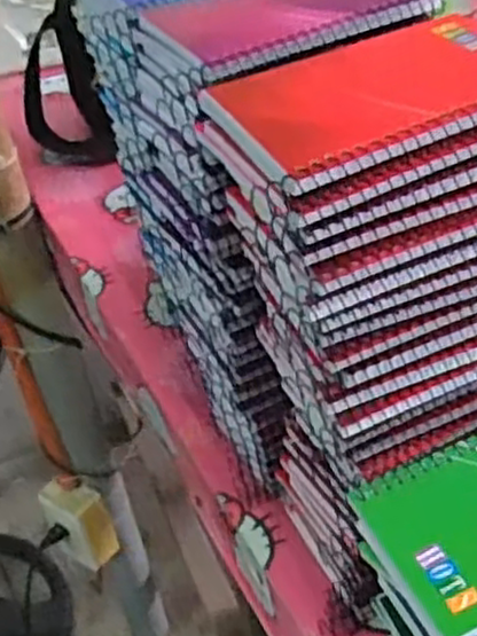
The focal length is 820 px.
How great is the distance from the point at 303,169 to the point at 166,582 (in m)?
1.199

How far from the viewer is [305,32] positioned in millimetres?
394

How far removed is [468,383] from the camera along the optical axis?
1.260ft

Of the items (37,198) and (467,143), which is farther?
(37,198)

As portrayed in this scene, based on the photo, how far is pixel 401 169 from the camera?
1.042 ft

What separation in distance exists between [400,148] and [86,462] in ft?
2.742

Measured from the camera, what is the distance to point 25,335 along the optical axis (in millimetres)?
926

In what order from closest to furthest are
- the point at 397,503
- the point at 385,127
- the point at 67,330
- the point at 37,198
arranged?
1. the point at 385,127
2. the point at 397,503
3. the point at 37,198
4. the point at 67,330

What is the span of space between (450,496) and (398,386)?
0.055 metres

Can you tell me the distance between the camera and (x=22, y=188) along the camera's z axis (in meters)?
0.824

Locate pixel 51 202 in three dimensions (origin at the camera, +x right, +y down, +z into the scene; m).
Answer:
(-0.188, -0.116, 0.846)

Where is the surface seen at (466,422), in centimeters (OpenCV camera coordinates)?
(11.4, 5.2, 40.4)

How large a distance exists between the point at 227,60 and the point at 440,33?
97mm

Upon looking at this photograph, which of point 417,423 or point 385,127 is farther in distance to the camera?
point 417,423

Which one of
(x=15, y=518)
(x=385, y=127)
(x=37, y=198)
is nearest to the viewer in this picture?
(x=385, y=127)

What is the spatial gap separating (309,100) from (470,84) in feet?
0.219

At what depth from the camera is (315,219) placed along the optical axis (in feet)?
1.002

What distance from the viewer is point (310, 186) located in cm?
30.1

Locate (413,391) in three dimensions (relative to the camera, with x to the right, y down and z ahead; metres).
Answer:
(0.082, 0.034, 0.377)

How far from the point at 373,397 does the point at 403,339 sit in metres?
0.030

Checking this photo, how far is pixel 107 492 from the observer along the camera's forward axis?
1094mm

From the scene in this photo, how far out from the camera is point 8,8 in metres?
0.998

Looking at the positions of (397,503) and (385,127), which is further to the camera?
(397,503)
